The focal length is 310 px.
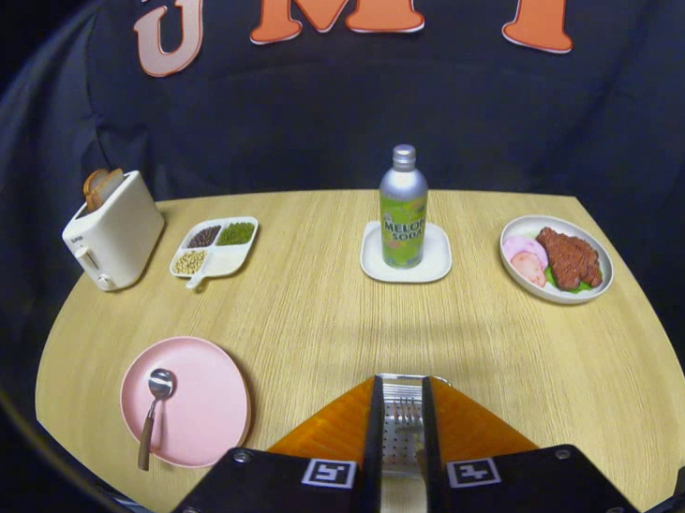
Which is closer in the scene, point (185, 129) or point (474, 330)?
point (474, 330)

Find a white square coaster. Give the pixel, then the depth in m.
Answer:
(436, 259), 0.453 m

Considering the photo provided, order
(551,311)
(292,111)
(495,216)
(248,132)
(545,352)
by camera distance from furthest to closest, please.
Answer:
(248,132) > (292,111) > (495,216) > (551,311) > (545,352)

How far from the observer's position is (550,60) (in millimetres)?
371

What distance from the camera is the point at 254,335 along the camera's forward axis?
0.393 m

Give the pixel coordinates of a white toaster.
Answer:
[111,231]

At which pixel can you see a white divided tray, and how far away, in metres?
(215,248), 0.524 metres

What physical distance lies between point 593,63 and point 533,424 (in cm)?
74.5

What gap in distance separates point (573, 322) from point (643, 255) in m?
0.582

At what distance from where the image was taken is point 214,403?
0.308 meters

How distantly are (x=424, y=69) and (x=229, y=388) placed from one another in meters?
0.669

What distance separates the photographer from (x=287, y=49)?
0.479 meters

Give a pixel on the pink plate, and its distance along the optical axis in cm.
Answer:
(193, 400), 31.2 cm

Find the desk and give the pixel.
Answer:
[320, 322]

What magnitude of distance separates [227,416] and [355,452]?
292 mm

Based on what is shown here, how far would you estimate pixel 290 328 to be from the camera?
39.8 cm

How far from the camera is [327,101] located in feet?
1.852

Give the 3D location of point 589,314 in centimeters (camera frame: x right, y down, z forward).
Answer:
(34.1, 9.5, 32.1)

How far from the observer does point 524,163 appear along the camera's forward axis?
574 millimetres

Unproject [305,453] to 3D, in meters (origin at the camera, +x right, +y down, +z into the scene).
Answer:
(-0.016, 0.071, 0.079)

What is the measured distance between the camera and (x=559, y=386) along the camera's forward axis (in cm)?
25.8

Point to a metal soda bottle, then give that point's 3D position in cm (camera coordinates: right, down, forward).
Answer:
[404, 207], at (7.3, -6.9, 36.1)

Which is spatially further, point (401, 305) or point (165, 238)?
point (165, 238)
